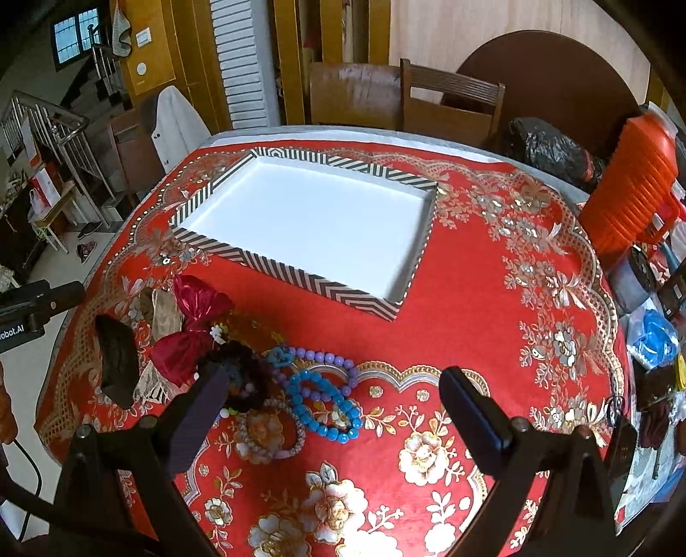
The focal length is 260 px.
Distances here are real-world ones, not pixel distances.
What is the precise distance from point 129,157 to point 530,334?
135.2cm

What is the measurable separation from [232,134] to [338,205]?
436 millimetres

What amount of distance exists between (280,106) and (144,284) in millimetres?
1156

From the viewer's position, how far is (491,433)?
63 mm

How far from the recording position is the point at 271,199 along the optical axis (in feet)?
1.207

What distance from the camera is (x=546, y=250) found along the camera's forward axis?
12.23 inches

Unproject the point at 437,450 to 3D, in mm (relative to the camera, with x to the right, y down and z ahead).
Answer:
(92, 137, 184)

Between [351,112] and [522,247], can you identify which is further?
[351,112]

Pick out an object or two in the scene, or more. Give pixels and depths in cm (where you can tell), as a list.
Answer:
- orange jug [635, 189]
- black bag [549, 150]
- red bow [193, 330]: 22.8 cm
- blue bead bracelet [326, 403]
- black oval clip [116, 360]: 19.1 cm
- purple bead bracelet [326, 360]

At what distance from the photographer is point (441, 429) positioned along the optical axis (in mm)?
195

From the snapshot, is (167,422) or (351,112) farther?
(351,112)

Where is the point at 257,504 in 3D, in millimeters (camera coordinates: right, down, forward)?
(-62, 179, 162)

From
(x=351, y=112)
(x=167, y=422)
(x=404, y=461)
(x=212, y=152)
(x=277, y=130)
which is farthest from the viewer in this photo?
(x=351, y=112)

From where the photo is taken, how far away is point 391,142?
484mm

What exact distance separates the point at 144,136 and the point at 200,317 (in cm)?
99.7

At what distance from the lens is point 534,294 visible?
0.268 meters

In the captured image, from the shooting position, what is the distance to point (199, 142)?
31.06 inches

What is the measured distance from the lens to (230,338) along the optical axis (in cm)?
23.9
